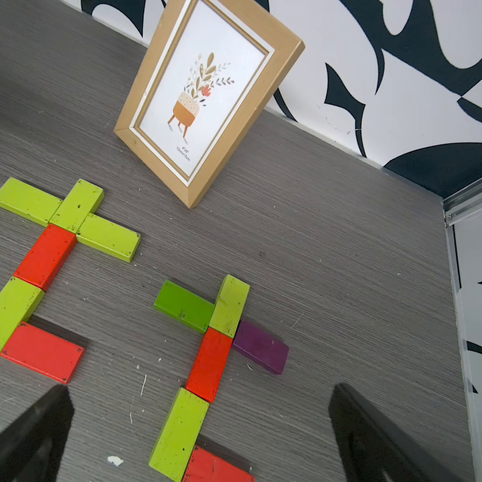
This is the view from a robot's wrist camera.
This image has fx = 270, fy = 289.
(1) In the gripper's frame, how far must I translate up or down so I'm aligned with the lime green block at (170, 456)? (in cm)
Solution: 16.1 down
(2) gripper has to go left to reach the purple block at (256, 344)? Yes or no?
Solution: no
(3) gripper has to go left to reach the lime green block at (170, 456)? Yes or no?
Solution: yes
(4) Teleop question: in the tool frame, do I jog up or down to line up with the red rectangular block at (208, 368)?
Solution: down
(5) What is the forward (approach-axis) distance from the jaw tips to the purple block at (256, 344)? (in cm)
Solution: 14.5
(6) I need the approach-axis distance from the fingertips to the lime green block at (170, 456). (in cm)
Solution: 6.5
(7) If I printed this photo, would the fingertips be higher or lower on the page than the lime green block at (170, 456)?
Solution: higher
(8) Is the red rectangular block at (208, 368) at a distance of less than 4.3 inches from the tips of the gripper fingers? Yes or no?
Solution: no
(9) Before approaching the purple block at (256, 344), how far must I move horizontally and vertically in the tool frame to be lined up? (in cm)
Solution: 5.0 right, then 12.5 down
